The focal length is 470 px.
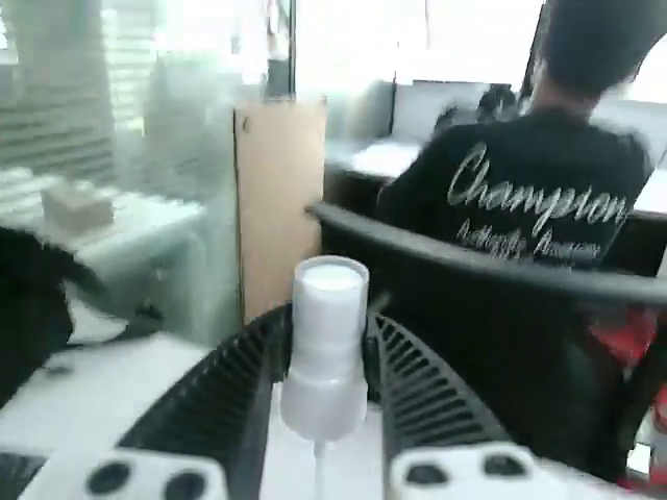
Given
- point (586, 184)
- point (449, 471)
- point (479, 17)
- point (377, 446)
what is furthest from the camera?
point (479, 17)

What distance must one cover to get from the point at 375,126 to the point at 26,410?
172.9cm

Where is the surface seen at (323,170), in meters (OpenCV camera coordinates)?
(-0.064, -0.257, 1.500)

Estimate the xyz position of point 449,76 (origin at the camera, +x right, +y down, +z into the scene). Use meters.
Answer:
(0.466, -0.764, 2.066)

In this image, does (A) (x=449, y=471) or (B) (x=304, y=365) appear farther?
(B) (x=304, y=365)

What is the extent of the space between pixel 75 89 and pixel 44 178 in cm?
17.3

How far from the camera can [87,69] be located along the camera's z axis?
0.871 metres

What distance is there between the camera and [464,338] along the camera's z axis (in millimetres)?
638

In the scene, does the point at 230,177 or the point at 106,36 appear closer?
the point at 106,36

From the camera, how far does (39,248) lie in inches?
24.06

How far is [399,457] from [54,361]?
701 mm

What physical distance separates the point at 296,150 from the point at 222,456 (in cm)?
131.4

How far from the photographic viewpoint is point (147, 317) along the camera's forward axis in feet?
2.367

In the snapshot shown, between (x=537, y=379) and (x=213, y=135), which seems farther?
(x=213, y=135)

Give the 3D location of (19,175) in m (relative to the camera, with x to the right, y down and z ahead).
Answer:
(-0.558, -0.129, 0.809)

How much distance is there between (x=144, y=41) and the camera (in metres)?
0.962

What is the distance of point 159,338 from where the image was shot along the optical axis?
0.706 meters

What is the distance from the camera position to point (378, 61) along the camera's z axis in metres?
1.924

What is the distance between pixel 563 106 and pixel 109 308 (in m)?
0.791

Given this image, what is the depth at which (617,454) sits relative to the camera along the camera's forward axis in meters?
0.625

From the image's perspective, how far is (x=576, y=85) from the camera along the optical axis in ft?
2.346

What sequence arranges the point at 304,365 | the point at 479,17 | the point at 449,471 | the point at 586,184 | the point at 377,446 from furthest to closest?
the point at 479,17
the point at 586,184
the point at 377,446
the point at 304,365
the point at 449,471

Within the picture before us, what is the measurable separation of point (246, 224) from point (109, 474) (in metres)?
1.176
